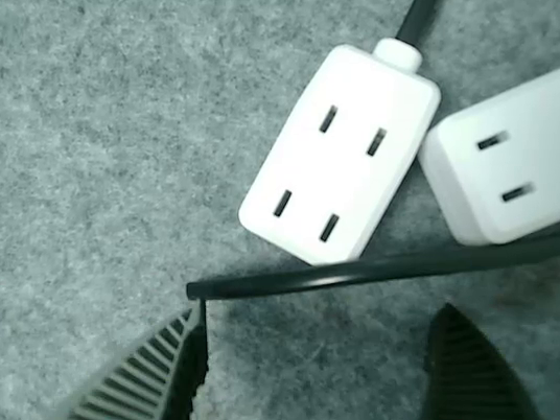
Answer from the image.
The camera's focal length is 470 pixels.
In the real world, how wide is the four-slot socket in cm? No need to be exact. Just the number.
3
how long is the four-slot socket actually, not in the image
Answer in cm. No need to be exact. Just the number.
6
